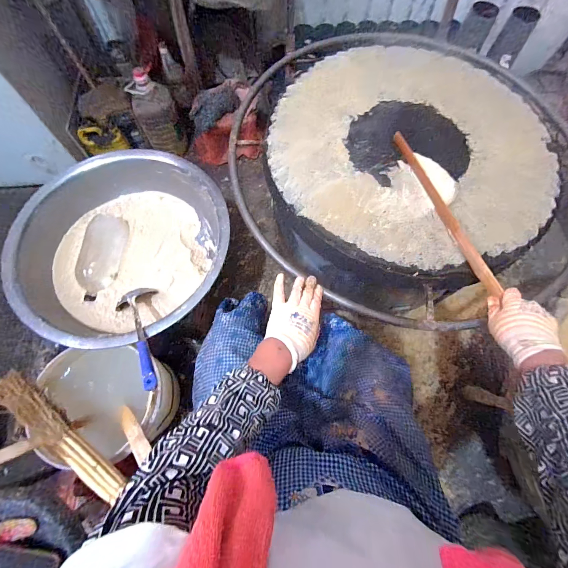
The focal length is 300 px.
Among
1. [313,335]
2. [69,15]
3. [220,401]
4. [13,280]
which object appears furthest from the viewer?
[69,15]

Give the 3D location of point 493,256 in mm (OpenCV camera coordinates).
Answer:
(404, -55, 590)

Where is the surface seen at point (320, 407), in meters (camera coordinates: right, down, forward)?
(0.068, 0.233, 0.581)

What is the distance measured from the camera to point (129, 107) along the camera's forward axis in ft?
3.69

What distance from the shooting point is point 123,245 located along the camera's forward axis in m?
0.85

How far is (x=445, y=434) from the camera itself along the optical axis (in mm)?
971

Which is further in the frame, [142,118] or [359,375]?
[142,118]

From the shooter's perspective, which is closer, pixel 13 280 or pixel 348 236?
pixel 348 236

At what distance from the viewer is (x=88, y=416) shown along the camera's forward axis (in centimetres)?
67.6

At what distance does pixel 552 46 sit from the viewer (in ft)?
3.68

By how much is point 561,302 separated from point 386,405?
0.44 meters

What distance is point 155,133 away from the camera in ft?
4.03

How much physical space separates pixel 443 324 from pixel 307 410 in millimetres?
303

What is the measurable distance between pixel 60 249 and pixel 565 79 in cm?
169.5

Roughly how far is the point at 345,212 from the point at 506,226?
1.052 feet

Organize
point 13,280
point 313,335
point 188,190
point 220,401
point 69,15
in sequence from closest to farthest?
point 220,401 < point 313,335 < point 13,280 < point 188,190 < point 69,15

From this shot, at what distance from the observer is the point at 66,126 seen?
108.4cm

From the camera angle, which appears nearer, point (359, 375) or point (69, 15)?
point (359, 375)

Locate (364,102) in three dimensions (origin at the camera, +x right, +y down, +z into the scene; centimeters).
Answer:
(19.0, -43.1, 71.2)

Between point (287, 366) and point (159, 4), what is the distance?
47.90 inches

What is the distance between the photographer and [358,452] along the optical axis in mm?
493

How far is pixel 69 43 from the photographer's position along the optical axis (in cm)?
99.2

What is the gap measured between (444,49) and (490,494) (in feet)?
4.17
